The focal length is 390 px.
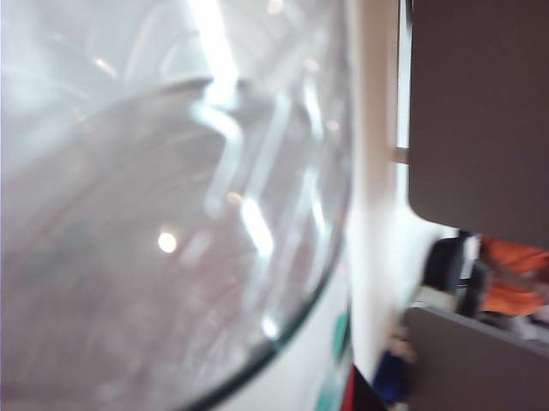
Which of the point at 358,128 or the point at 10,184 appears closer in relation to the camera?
the point at 10,184

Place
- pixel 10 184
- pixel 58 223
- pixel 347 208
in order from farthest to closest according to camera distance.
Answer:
pixel 347 208 > pixel 58 223 > pixel 10 184

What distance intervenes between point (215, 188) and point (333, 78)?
188 mm

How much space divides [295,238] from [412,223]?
0.401 meters

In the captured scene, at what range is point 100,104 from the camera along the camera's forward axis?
0.213m

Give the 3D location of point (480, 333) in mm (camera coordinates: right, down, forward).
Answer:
(340, 219, 663)

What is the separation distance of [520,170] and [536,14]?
17.6 centimetres

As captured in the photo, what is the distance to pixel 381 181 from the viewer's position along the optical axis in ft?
1.857

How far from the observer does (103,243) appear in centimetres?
22.9

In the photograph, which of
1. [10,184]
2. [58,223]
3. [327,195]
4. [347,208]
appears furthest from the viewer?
[347,208]

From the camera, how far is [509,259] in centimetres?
145.0

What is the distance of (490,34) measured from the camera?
0.423 metres

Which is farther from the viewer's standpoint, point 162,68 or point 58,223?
point 162,68

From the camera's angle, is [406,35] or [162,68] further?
[406,35]

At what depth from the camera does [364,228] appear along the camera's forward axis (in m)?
0.556

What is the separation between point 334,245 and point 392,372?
42.5cm

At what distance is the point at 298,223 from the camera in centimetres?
40.8

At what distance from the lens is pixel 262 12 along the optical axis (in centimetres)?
29.6

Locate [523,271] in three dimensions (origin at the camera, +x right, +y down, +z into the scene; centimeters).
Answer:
(89.4, 24.4, 143.5)

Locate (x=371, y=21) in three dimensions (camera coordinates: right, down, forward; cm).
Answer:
(10.3, -20.3, 43.6)

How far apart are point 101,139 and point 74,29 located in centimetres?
5.6

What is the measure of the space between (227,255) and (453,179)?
1.186 ft

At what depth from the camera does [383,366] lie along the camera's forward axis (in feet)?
2.530
